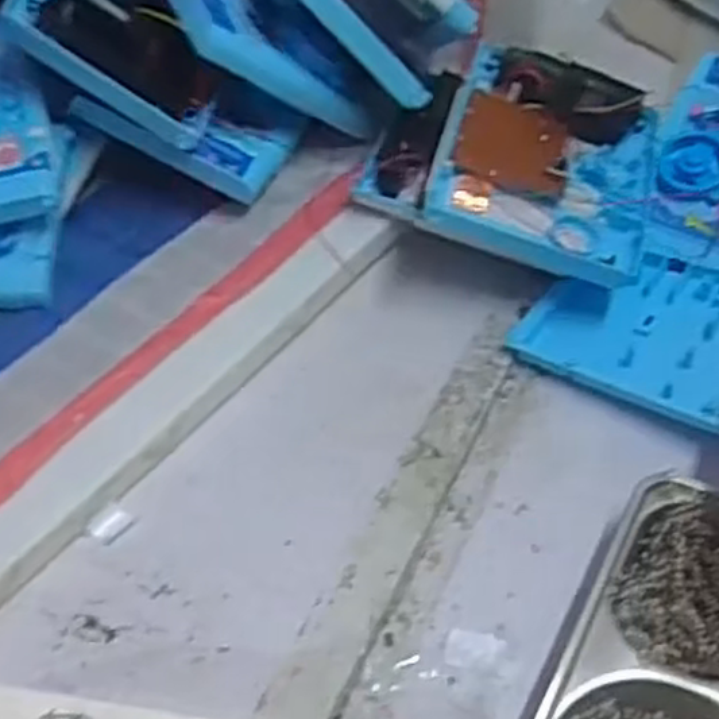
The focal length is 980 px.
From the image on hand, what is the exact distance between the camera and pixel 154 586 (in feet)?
1.622

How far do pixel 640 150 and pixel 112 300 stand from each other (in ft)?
1.171

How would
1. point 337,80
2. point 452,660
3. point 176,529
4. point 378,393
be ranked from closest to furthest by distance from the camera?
point 452,660
point 176,529
point 378,393
point 337,80

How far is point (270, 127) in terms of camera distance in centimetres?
69.5

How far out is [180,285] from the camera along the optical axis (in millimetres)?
619

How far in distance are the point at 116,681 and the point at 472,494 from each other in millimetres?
214

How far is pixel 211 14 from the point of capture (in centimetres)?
61.4

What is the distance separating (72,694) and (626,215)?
435mm

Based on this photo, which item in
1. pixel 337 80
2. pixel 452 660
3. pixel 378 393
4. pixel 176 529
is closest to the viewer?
pixel 452 660

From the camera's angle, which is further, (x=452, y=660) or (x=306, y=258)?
(x=306, y=258)

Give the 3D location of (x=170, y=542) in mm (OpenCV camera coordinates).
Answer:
(-100, 98, 514)

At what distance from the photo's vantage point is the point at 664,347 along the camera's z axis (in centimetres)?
60.1

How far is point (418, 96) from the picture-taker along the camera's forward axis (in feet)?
2.162

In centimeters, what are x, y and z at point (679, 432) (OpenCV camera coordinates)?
(18.2, 4.2, 56.2)

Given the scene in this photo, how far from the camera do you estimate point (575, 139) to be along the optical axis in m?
0.665

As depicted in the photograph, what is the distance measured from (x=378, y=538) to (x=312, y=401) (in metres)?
0.101

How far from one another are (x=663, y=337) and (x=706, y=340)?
26mm

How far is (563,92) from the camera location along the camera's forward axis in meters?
0.660

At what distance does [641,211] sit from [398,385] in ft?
0.653

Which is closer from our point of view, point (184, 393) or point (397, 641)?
point (397, 641)

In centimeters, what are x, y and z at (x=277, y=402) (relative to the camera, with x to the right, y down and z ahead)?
(-4.8, 2.6, 57.5)

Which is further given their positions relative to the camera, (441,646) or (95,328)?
(95,328)

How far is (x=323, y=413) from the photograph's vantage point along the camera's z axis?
0.571 m
